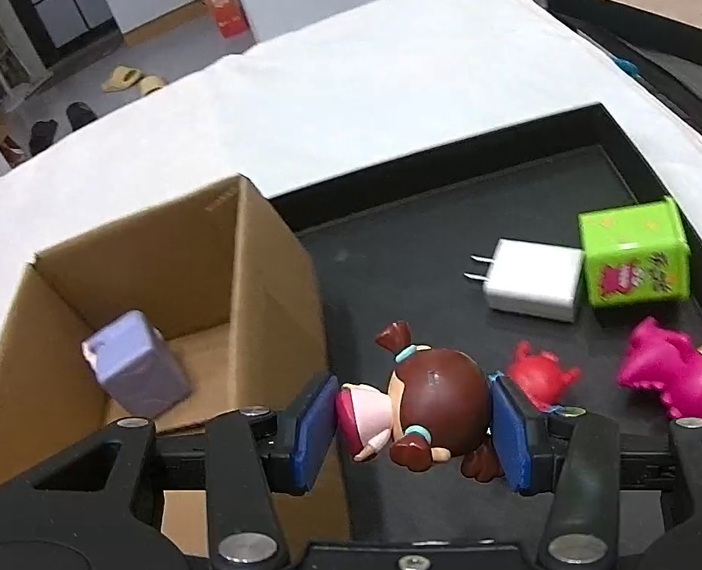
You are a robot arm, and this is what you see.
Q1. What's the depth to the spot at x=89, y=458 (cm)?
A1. Approximately 8.3cm.

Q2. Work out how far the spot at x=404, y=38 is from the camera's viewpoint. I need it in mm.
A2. Approximately 552mm.

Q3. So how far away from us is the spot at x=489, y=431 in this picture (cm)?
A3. Approximately 12.7cm.

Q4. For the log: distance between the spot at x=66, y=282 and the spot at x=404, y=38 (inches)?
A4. Approximately 16.6in.

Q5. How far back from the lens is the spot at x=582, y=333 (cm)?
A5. Approximately 26.7cm.

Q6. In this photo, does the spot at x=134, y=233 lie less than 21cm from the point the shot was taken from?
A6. No.

